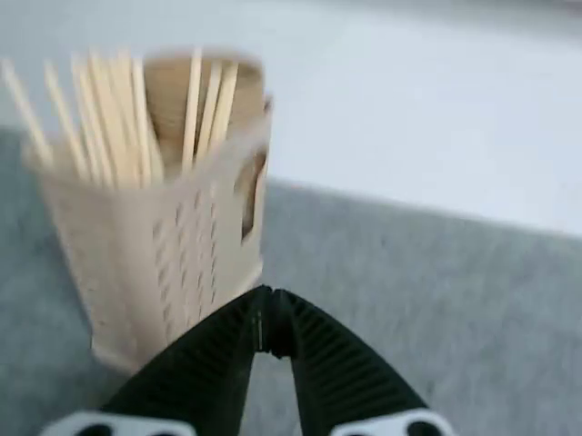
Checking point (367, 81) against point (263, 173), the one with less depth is point (263, 173).
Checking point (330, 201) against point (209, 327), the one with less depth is point (209, 327).
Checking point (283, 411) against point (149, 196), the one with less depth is point (149, 196).
